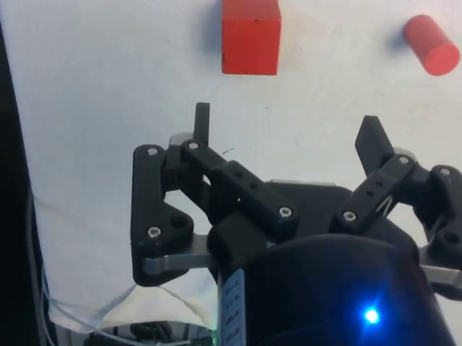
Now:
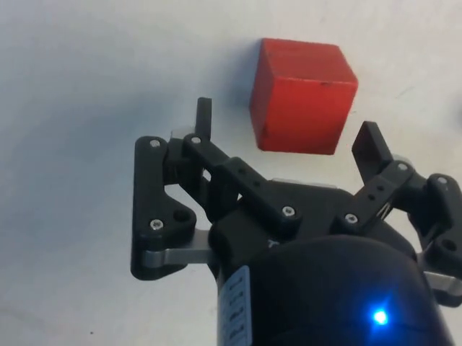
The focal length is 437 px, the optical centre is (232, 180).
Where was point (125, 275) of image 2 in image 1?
hidden
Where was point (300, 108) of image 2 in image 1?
[245, 40]
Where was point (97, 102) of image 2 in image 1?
[116, 52]
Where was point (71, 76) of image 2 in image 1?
[96, 33]
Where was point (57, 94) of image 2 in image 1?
[88, 47]
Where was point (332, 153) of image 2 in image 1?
[275, 73]
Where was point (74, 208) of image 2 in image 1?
[108, 137]
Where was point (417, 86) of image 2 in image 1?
[345, 24]
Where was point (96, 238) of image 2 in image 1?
[125, 161]
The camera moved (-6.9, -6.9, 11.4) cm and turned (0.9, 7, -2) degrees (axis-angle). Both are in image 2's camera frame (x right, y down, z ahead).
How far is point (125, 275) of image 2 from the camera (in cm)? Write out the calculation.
Same point in image 1: hidden, so can't triangulate
Estimated depth ≈ 41.8 cm
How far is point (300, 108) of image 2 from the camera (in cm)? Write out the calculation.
Same point in image 1: (245, 40)
Lens distortion: small
With the camera's turn undone = (245, 40) rotated by (-0.9, -7, 2) degrees = (196, 47)
Shift in x = 196 - 300 = -104 px
Pixels from centre = 196 - 232 = -36 px
Depth = (focal length × move right - pixels from centre × move ahead) / shift = (437 × (-6.9) - (-36) × 11.4) / (-104) = (-3015.3 - (-410.4)) / (-104) = -2604.9 / (-104) = 25.0 cm
